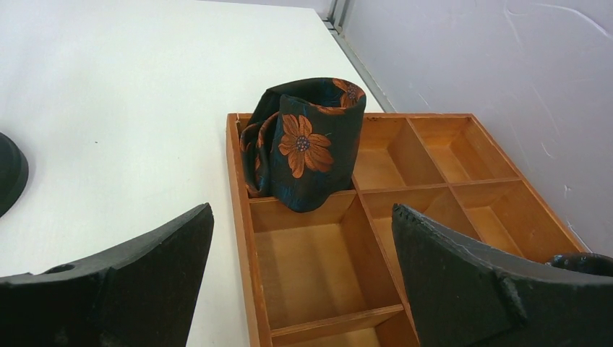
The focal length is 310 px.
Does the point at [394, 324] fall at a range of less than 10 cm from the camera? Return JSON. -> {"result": false}
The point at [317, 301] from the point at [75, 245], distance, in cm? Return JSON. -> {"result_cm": 17.3}
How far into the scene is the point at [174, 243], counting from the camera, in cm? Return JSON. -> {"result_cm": 10.4}
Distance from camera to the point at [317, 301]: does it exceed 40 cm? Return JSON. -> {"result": false}
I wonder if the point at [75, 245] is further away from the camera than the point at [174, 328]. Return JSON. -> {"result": true}
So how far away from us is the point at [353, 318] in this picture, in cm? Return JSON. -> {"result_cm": 17.8}
